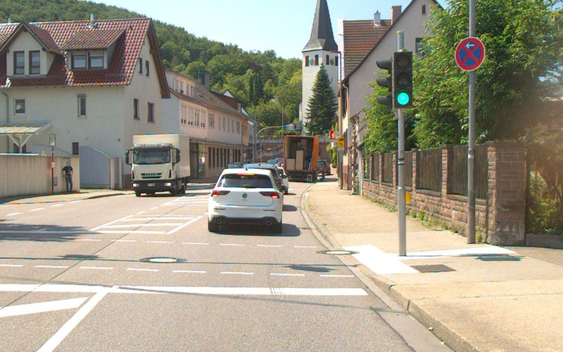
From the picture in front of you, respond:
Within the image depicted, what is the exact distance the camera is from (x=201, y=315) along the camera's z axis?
765 cm

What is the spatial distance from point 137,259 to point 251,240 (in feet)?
12.1

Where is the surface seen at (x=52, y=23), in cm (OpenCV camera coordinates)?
(-1722, -1095, 5578)

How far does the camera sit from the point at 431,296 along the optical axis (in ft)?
27.2

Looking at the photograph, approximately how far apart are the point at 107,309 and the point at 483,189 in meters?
9.11

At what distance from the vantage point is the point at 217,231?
1743 centimetres

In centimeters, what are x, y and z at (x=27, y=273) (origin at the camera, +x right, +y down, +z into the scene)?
(-351, 128, 1026)

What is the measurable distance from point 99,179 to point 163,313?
42.5 meters

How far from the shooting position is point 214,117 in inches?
3101

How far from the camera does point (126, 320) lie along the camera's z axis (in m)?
7.40

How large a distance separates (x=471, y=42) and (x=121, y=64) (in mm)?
40460

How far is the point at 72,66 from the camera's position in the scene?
5173 cm

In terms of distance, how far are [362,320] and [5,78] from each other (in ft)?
161

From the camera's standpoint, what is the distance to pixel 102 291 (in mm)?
9004

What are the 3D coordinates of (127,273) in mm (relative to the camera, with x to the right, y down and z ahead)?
(-2185, 1310, 10563)

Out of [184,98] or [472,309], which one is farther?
[184,98]

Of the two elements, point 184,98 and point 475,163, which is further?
point 184,98

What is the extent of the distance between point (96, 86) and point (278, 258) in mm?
41019

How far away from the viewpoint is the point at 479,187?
14865 mm

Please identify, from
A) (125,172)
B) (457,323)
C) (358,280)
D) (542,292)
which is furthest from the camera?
(125,172)

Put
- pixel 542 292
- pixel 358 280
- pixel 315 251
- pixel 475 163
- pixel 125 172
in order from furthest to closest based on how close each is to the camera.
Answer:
pixel 125 172
pixel 475 163
pixel 315 251
pixel 358 280
pixel 542 292

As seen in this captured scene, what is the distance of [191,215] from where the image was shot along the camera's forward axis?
22801 millimetres

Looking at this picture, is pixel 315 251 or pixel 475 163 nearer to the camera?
pixel 315 251
